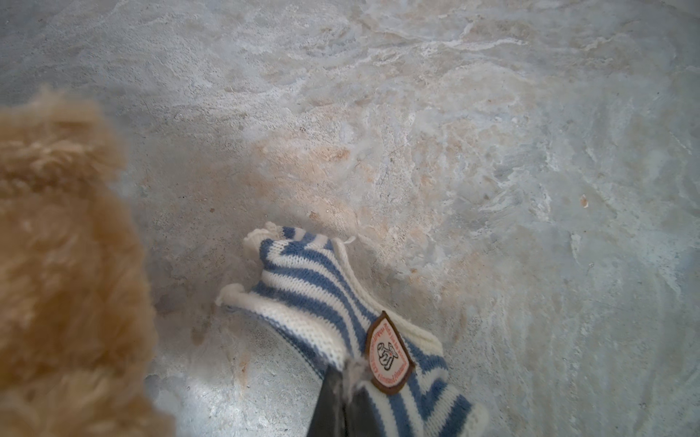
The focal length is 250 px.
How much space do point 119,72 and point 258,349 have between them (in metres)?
0.30

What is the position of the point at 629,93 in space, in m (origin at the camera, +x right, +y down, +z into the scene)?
(0.300, -0.137, 0.255)

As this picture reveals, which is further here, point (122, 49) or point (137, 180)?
point (122, 49)

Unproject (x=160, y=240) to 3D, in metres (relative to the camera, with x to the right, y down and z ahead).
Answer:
(-0.147, 0.004, 0.204)

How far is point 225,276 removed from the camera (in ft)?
0.65

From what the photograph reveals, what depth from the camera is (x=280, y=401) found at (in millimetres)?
174

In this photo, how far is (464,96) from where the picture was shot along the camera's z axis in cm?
25.0

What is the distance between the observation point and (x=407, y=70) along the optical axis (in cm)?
25.9

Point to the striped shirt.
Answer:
(314, 287)

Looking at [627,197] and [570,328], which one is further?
[627,197]

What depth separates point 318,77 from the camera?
25.5 cm

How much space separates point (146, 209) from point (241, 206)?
0.08m

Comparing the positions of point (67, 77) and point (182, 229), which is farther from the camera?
point (67, 77)

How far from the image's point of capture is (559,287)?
19.9 cm

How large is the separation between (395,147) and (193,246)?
195 millimetres

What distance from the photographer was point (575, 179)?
0.23 m

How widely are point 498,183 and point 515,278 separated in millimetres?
80

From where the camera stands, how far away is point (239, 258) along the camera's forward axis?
0.20 meters
